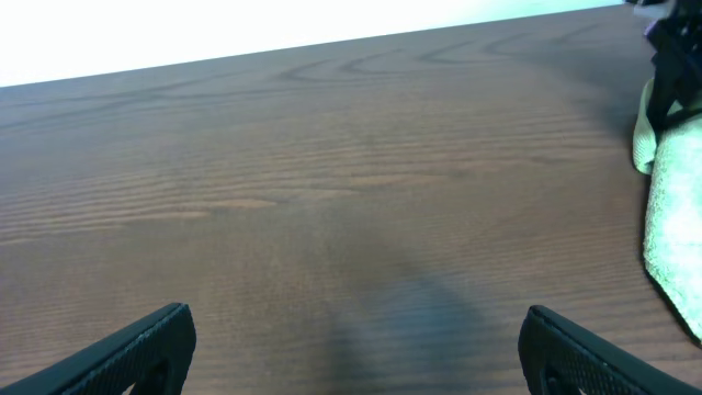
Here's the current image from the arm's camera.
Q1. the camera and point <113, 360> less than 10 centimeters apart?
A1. Yes.

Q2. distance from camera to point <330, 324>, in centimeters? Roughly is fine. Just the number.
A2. 24

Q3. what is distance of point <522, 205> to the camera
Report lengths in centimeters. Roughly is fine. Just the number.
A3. 29

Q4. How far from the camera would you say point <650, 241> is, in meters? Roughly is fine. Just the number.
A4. 0.26

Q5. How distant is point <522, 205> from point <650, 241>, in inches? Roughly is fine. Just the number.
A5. 4

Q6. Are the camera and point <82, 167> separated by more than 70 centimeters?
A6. No.

